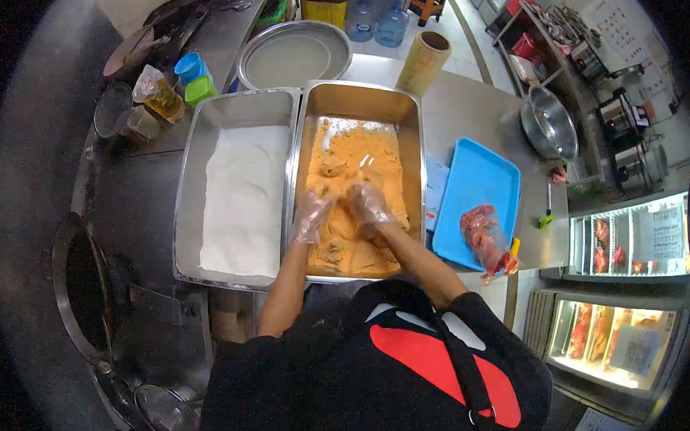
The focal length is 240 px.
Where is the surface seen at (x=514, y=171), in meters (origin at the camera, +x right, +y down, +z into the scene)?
(0.591, -0.155, 0.662)

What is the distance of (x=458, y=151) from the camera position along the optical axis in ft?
2.203

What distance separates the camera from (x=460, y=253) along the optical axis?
64.6 cm

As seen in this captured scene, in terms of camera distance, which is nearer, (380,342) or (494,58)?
(380,342)

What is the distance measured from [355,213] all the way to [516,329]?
179.0 centimetres

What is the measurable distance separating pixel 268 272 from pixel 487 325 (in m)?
0.528

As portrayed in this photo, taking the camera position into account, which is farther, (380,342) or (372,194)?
(372,194)

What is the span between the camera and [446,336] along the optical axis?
0.785 ft

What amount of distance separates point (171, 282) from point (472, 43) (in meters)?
2.767

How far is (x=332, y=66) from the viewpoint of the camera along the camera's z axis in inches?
24.56

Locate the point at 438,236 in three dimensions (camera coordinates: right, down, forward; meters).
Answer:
(0.269, 0.061, 0.644)

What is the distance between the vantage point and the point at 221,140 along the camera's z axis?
0.641 metres

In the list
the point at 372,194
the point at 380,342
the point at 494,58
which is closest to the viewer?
the point at 380,342

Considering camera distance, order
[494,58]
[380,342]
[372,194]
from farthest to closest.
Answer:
[494,58] → [372,194] → [380,342]

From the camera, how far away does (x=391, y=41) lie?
1.539 metres

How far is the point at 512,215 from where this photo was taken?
0.670 meters

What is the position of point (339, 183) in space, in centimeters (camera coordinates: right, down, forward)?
(-1.4, -8.0, 58.6)

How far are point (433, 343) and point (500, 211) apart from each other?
0.632 m

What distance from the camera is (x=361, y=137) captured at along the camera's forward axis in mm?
704

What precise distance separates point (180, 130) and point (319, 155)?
1.628 feet

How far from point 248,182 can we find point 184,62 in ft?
1.527

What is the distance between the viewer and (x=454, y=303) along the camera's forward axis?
338 mm
